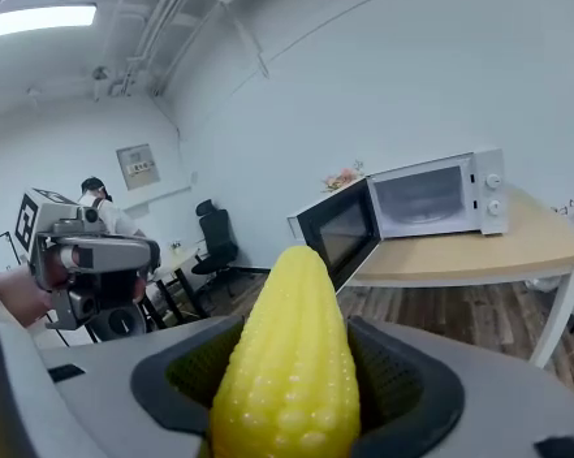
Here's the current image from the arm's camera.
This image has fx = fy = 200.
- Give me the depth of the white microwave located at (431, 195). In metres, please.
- 0.72 meters
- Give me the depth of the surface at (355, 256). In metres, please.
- 0.56 meters
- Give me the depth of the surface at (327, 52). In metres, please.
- 1.13 meters
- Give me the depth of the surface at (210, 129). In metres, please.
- 2.13 meters
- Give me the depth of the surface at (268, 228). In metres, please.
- 2.20 meters
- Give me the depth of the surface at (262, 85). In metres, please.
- 1.54 meters
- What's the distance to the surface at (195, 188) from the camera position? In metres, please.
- 2.71 meters
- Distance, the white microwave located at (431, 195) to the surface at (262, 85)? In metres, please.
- 1.67 meters
